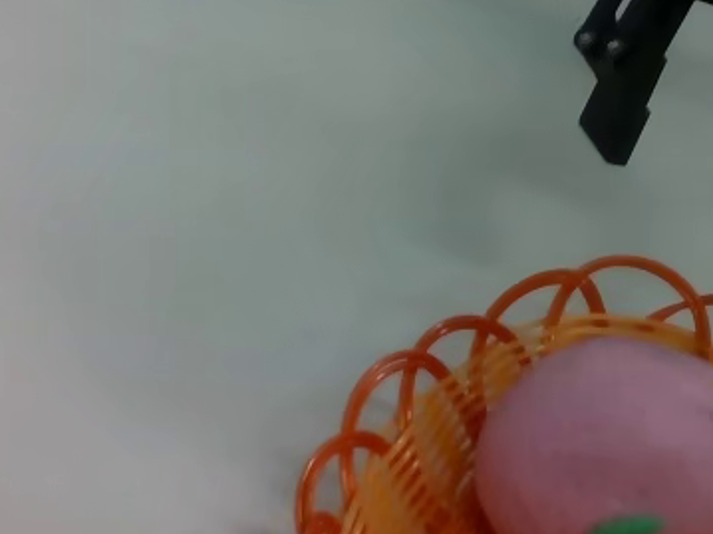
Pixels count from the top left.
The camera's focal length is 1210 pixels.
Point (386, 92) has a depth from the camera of 19.2in.
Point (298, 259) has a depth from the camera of 15.2in.
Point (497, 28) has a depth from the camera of 21.7in.
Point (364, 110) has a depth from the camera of 18.6in.
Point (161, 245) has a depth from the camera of 15.1in.
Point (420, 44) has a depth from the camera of 20.7in.
